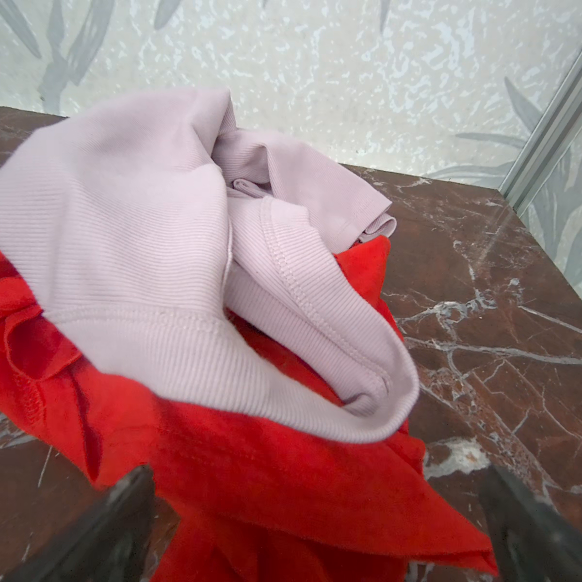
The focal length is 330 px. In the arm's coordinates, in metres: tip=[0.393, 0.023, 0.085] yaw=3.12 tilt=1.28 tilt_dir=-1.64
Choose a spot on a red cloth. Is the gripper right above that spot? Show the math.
Red cloth: pixel (295, 506)
Going straight down, the gripper lands at: (294, 519)
Offset right in the image ≈ 0.000 m
Offset up in the image ≈ 0.004 m
Image right, in the arm's axes = (cos(yaw), sin(yaw)) = (cos(3.12), sin(3.12)) = (-1.000, 0.022)
Image up, in the arm's axes = (-sin(yaw), cos(yaw)) = (-0.022, -1.000)
Move = offset right × image right + offset up × image up = 0.000 × (-1.000, 0.022) + 0.004 × (-0.022, -1.000) = (0.000, -0.004) m
New position = tip + move = (0.393, 0.023) + (0.000, -0.004) = (0.393, 0.019) m
Length of the move = √(0.000² + (-0.004)²) = 0.004 m
Lined up (within 0.02 m)? 0.004 < 0.02, so yes
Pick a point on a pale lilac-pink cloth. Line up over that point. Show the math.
Pale lilac-pink cloth: pixel (156, 215)
Going straight down, the gripper lands at: (294, 519)
Offset right in the image ≈ -0.069 m
Offset up in the image ≈ 0.089 m
Image right, in the arm's axes = (cos(yaw), sin(yaw)) = (cos(3.12), sin(3.12)) = (-1.000, 0.022)
Image up, in the arm's axes = (-sin(yaw), cos(yaw)) = (-0.022, -1.000)
Move = offset right × image right + offset up × image up = -0.069 × (-1.000, 0.022) + 0.089 × (-0.022, -1.000) = (0.067, -0.091) m
New position = tip + move = (0.393, 0.023) + (0.067, -0.091) = (0.460, -0.068) m
Length of the move = √(0.067² + (-0.091)²) = 0.113 m
Already lined up (within 0.02 m)? 0.113 ≥ 0.02, so no
